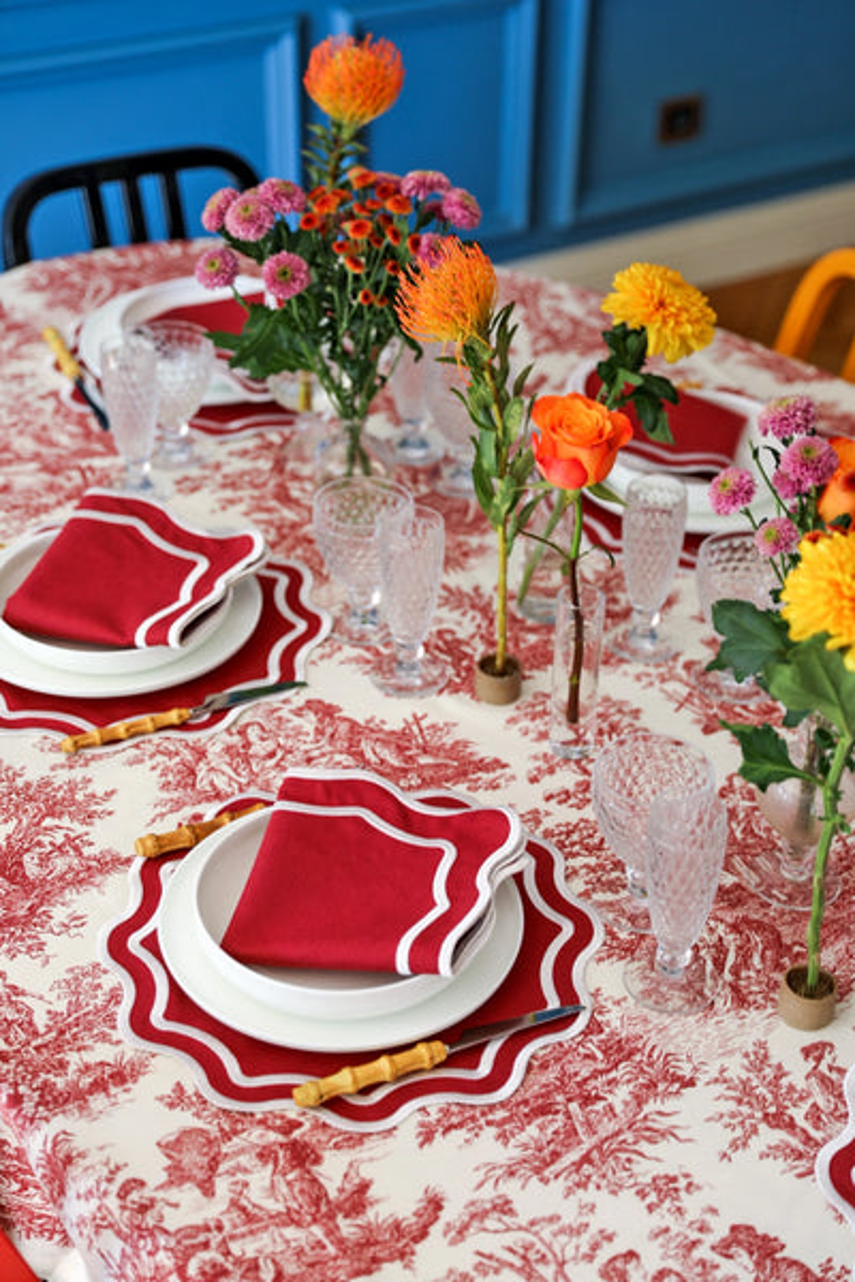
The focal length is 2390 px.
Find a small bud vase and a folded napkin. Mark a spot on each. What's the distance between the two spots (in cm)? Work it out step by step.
Small bud vase: pixel (576, 671), depth ≈ 206.8 cm
Folded napkin: pixel (372, 879), depth ≈ 186.4 cm
Gap across the image ≈ 23.4 cm
Depth gap = 206.8 - 186.4 = 20.4 cm
Total distance = sqrt(gap across the image^2 + depth gap^2) = sqrt(23.4^2 + 20.4^2) = 31.0 cm
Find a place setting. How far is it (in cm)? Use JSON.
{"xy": [353, 949], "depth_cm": 179.4}
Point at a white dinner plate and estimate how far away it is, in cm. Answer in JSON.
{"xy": [308, 1026], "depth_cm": 177.2}
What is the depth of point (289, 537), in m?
2.406
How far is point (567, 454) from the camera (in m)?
1.884
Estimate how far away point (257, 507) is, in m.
2.460
